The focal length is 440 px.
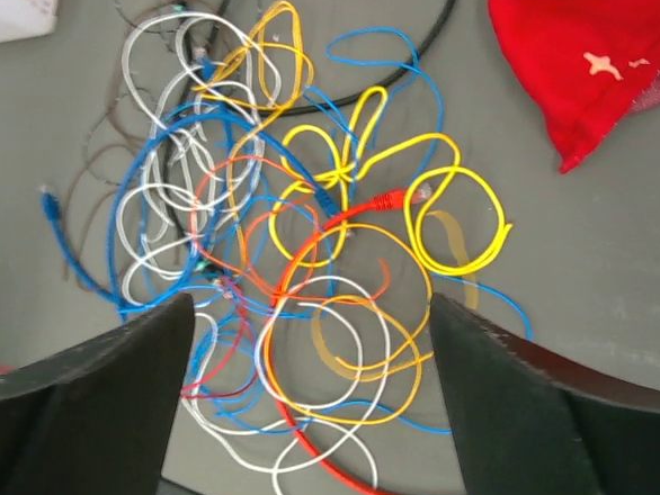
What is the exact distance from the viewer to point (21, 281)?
0.482 m

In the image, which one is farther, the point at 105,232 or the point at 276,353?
the point at 105,232

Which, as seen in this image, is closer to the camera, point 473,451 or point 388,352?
point 473,451

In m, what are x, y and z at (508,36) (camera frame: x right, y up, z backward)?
(0.115, 0.136, -0.282)

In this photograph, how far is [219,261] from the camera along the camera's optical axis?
0.380m

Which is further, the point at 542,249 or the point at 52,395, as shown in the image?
the point at 542,249

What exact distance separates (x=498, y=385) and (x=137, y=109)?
0.455 metres

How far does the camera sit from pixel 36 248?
47.9cm

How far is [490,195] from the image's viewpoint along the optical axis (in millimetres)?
306

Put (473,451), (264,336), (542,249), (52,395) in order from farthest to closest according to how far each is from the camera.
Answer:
(264,336) → (542,249) → (473,451) → (52,395)

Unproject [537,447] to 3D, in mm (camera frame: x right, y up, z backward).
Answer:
(37, -35, -78)

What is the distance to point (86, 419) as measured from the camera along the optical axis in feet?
0.258

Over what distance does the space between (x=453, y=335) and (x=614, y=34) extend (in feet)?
0.827

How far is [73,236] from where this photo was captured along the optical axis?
0.459 meters

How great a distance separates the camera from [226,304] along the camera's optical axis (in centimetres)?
37.6

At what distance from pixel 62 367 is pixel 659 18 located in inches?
13.65

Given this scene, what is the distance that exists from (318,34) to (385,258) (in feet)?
0.668

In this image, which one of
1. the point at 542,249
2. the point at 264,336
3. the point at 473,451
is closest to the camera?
the point at 473,451

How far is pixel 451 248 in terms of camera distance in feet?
1.029

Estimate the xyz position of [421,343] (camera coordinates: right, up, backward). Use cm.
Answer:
(6.5, -6.8, -31.3)

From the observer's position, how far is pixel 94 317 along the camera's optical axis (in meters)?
0.434

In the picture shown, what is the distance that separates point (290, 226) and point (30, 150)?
36.1 cm

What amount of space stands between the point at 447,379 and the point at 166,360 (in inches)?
3.16
